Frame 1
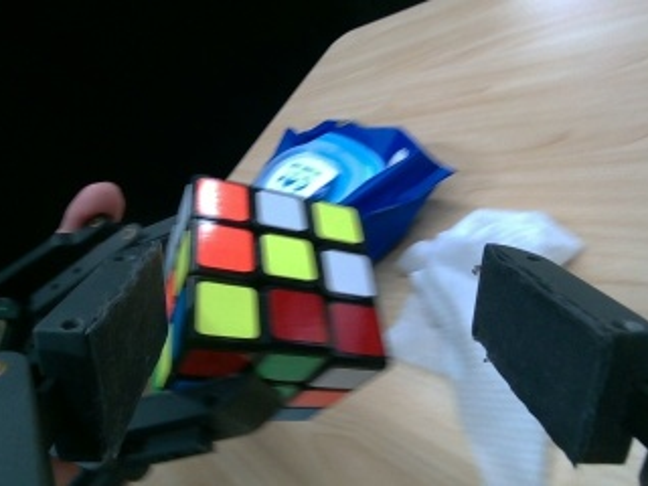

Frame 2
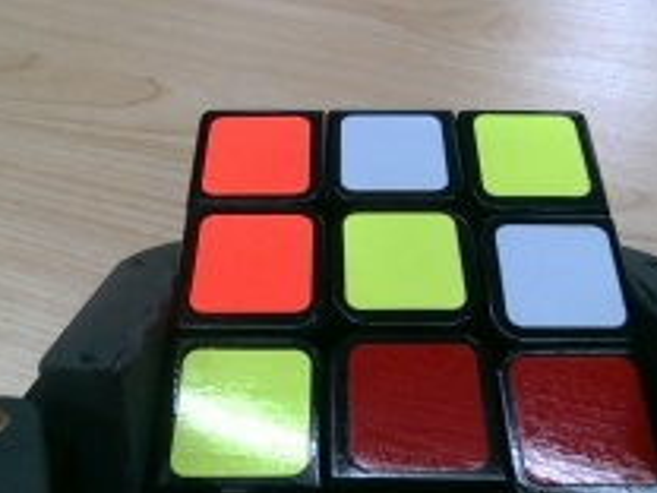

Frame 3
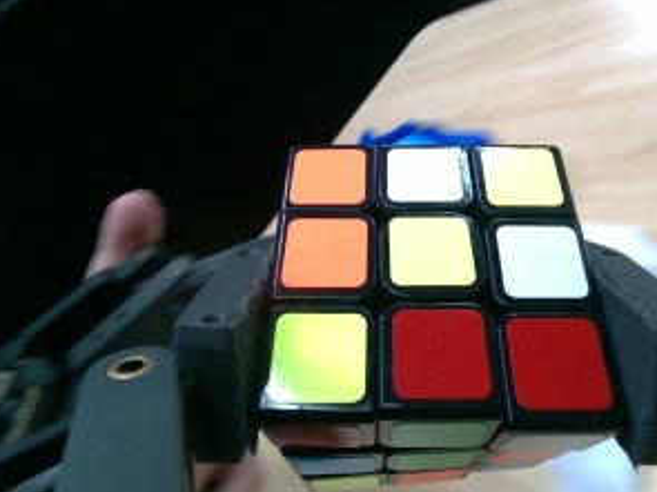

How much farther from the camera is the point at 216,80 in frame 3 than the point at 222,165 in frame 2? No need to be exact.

102 centimeters

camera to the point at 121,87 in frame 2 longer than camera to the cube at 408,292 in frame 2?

yep

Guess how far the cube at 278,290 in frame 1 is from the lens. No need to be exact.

12 centimeters

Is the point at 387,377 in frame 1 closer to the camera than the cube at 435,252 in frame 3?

nope

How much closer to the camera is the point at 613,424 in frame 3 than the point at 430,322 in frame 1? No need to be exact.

17 centimeters

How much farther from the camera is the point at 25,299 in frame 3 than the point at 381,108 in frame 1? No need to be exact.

60 centimeters

